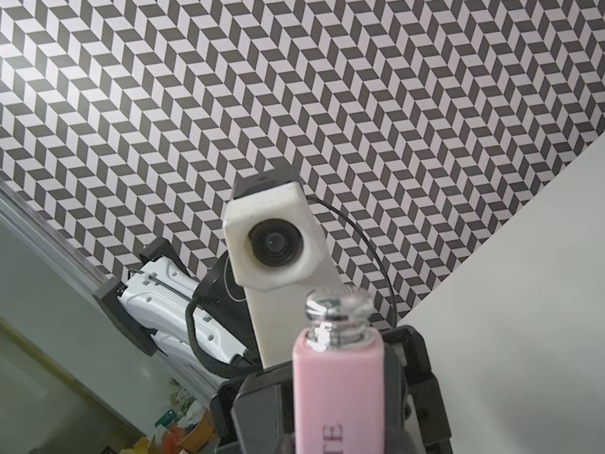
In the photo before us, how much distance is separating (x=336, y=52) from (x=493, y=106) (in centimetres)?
27.6

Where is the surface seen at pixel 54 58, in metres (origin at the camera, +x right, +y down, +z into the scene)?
(-0.358, -0.228, 0.568)

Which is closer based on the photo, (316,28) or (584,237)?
(584,237)

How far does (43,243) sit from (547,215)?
781 millimetres

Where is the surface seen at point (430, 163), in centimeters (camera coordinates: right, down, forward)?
(22.2, -10.0, 63.2)

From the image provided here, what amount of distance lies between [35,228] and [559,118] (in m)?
0.884

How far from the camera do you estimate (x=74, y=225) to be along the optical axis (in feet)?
2.054

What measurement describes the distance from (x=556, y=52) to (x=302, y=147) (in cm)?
44.6

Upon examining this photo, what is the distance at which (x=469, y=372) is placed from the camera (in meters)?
0.423

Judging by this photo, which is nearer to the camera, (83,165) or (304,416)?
(304,416)

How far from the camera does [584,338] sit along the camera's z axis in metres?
0.350

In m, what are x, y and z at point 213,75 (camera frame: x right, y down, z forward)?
(-0.132, -0.215, 0.580)

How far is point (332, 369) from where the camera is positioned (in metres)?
0.076

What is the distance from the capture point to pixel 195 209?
62.9 centimetres

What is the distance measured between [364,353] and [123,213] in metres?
0.627

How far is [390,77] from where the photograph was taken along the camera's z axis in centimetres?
59.7

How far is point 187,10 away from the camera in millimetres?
558

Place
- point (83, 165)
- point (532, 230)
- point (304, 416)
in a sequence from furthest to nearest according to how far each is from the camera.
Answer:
point (83, 165) > point (532, 230) > point (304, 416)

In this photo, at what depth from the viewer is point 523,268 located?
488 mm

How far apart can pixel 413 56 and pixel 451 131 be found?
0.428 feet

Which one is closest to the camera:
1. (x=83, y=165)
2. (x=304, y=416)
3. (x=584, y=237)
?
(x=304, y=416)

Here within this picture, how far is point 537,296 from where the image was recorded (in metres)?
0.433

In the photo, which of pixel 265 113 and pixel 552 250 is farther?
pixel 265 113
